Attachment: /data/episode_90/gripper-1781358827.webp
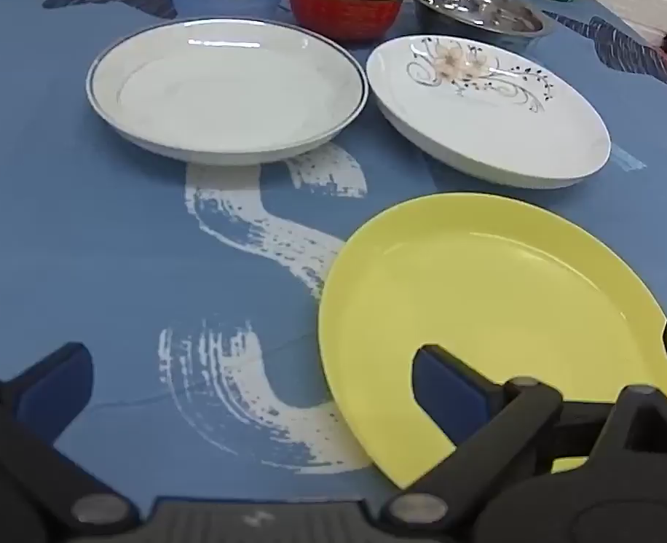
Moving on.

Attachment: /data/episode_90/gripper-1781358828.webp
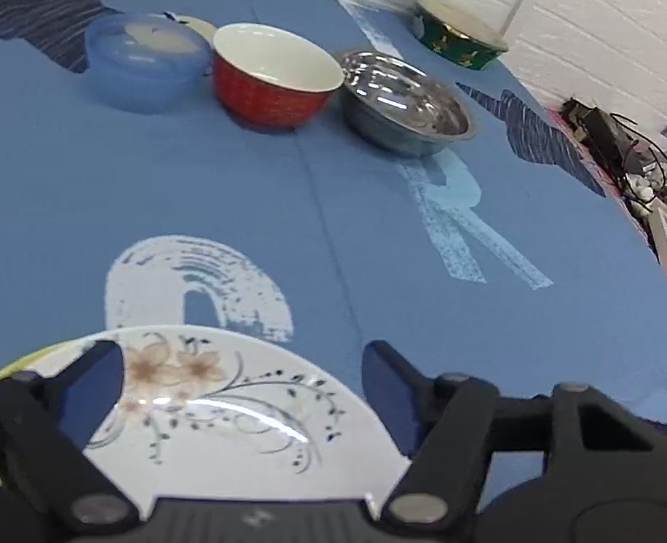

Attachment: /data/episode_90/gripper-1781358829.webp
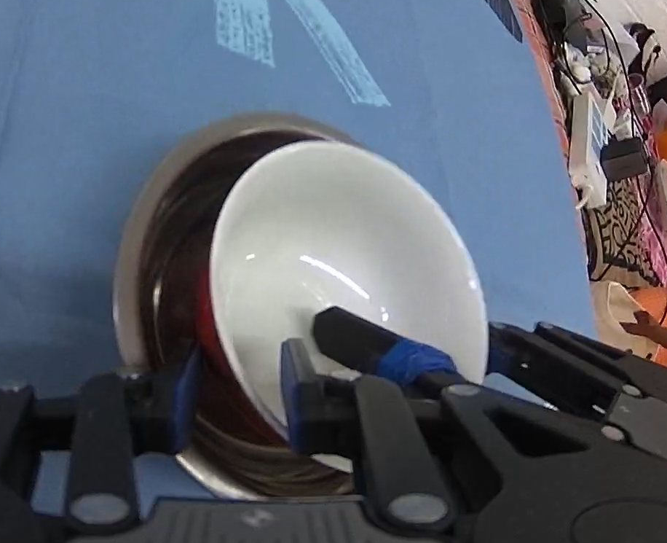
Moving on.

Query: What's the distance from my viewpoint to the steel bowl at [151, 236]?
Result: approx. 15.4 cm
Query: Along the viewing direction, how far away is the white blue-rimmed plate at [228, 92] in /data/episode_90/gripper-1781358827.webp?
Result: approx. 34.0 cm
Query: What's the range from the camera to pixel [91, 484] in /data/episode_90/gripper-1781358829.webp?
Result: approx. 6.3 cm
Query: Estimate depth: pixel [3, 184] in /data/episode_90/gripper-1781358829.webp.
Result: approx. 16.5 cm
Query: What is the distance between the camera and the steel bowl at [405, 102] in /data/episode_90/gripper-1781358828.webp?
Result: approx. 50.6 cm
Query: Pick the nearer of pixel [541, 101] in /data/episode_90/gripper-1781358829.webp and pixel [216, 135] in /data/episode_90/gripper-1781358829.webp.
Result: pixel [216, 135] in /data/episode_90/gripper-1781358829.webp
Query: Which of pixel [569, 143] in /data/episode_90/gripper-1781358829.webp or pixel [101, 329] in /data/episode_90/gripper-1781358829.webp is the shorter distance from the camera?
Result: pixel [101, 329] in /data/episode_90/gripper-1781358829.webp
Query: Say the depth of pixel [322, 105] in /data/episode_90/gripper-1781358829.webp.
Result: approx. 27.8 cm
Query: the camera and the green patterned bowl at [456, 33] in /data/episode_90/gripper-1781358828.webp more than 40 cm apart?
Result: yep
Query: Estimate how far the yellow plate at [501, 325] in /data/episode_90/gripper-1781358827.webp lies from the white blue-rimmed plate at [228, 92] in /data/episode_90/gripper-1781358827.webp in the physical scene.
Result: approx. 22.5 cm
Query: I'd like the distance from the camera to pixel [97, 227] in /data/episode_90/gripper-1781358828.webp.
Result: approx. 28.9 cm
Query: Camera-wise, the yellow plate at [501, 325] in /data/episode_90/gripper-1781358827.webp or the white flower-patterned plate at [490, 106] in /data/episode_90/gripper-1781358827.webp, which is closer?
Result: the yellow plate
